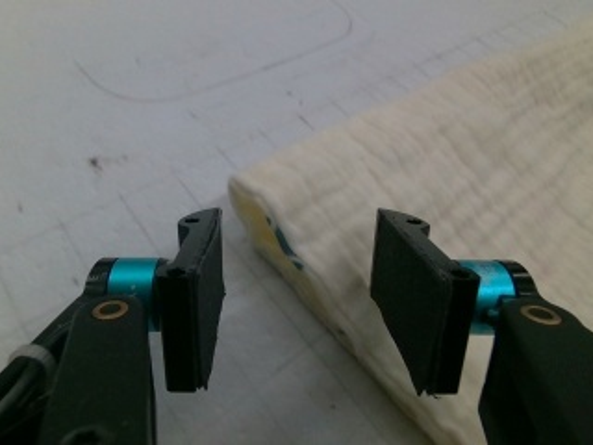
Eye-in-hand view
Say which is nearer to the lens: the surface at (271, 384) or the cloth at (460, 175). -> the surface at (271, 384)
Along the camera's depth axis, how much farther is the surface at (545, 182) than the surface at (62, 165), in inches? A rough figure will do. -> 2 in
camera-to-surface at (397, 414) minus camera-to-surface at (78, 321), in inches? A rough figure will do. -> 2 in
Compute the norm of the vector from the surface at (397, 414) to the cloth at (460, 175). (Unit: inches) A rough figure will do. -> 4 in
In terms of distance from the camera, does the surface at (152, 295) exceed the surface at (447, 253)? Reply YES or NO. -> NO
